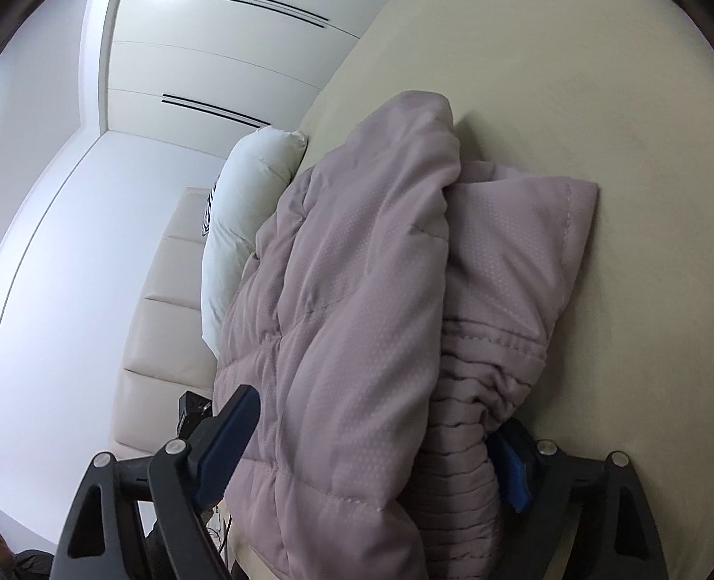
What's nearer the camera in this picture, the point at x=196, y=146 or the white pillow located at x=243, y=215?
white pillow located at x=243, y=215
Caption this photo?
Gripper reaching for a folded mauve quilted garment
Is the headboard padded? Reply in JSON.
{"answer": "yes"}
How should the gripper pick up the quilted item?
Pinch a thick fold of the fabric gently and lift slowly so it doesn't snag or slip.
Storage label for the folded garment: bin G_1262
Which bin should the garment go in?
The garment should go in bin G_1262.
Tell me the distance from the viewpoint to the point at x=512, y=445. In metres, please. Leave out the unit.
0.07
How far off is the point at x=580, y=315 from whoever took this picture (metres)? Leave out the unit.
0.08
